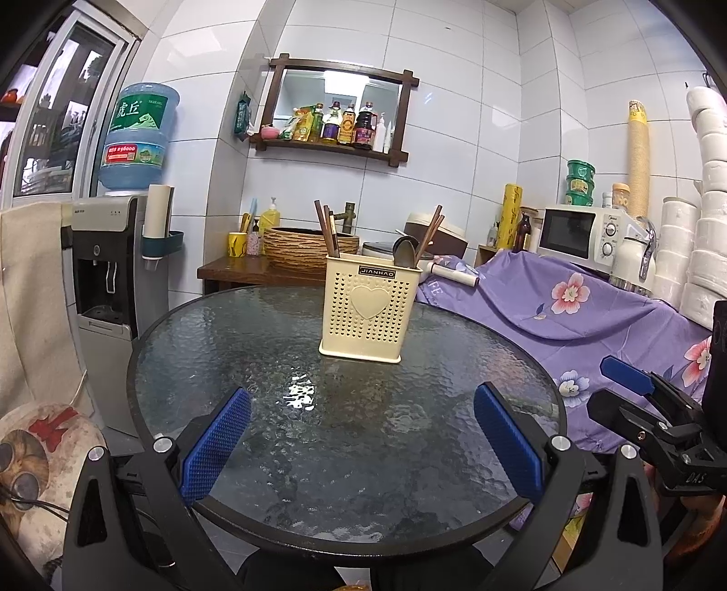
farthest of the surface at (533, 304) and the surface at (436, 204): the surface at (436, 204)
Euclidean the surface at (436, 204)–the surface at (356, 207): 422 millimetres
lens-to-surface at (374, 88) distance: 1128 millimetres
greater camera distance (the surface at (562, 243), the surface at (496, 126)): the surface at (496, 126)
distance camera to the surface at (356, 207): 1320 millimetres
